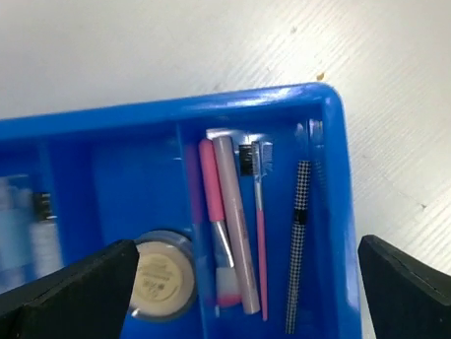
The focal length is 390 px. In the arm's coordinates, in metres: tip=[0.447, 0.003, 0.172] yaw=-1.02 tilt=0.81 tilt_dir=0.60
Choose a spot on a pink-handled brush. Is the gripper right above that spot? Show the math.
Pink-handled brush: at (257, 172)
Where the gripper would land: (264, 209)
Error right in the picture ≈ -0.004 m
Error up in the picture ≈ 0.026 m
Picture right, in the arm's axes = (cos(yaw), sin(yaw)) = (cos(-1.02), sin(-1.02)) = (0.523, -0.852)
Picture up, in the arm's axes = (-sin(yaw), cos(yaw)) = (0.852, 0.523)
Move = error right × picture right + error up × picture up = -0.004 × (0.523, -0.852) + 0.026 × (0.852, 0.523) = (0.020, 0.017) m
New position = tip + move = (0.447, 0.003) + (0.020, 0.017) = (0.467, 0.020) m
Distance to move = √(0.020² + 0.017²) = 0.026 m
Lined up (within 0.02 m)? 0.026 ≥ 0.02, so no
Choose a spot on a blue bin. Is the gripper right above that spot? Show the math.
Blue bin: at (117, 168)
Where the gripper would land: (264, 209)
Error right in the picture ≈ -0.106 m
Error up in the picture ≈ 0.031 m
Picture right, in the arm's axes = (cos(yaw), sin(yaw)) = (cos(-1.02), sin(-1.02)) = (0.523, -0.852)
Picture up, in the arm's axes = (-sin(yaw), cos(yaw)) = (0.852, 0.523)
Move = error right × picture right + error up × picture up = -0.106 × (0.523, -0.852) + 0.031 × (0.852, 0.523) = (-0.029, 0.107) m
New position = tip + move = (0.447, 0.003) + (-0.029, 0.107) = (0.418, 0.110) m
Distance to move = √((-0.029)² + 0.107²) = 0.111 m
Lined up (within 0.02 m)? 0.111 ≥ 0.02, so no
